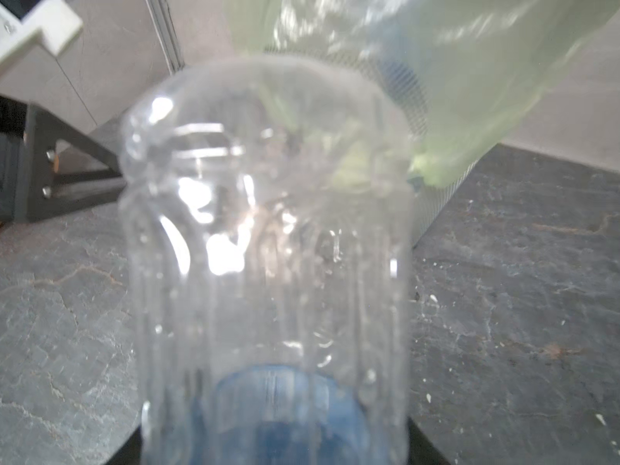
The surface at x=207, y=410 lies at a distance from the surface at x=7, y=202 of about 17 centimetres.
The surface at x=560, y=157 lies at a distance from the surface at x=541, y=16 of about 53 centimetres.
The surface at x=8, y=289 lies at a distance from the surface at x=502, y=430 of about 61 centimetres.
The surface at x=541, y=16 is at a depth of 12 centimetres.
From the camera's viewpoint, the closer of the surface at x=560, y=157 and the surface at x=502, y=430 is the surface at x=502, y=430.
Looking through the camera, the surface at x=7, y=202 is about 13 centimetres away.
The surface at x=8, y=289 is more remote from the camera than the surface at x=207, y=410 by 24 centimetres.
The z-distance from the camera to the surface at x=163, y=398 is 14 centimetres.
